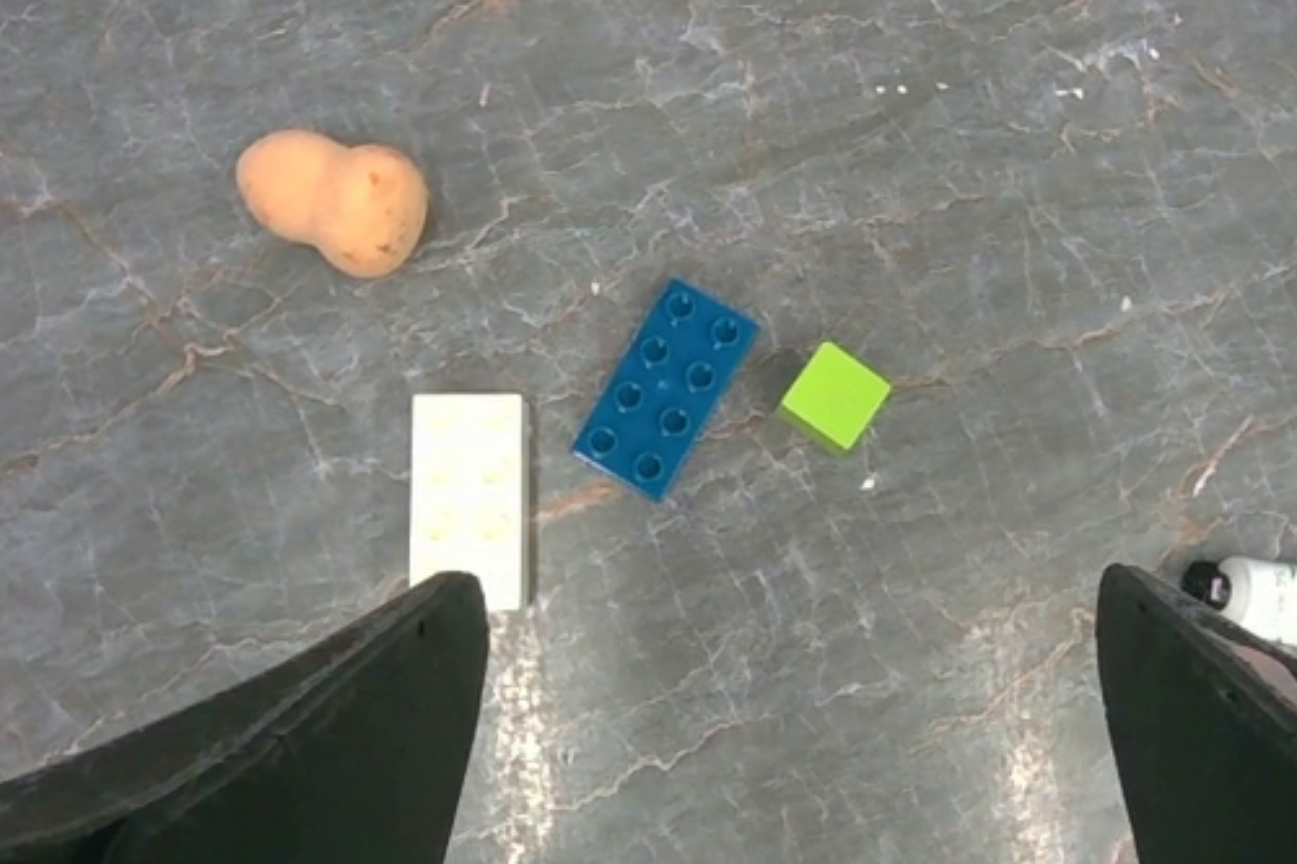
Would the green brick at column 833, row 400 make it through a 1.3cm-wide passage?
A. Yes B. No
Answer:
B.
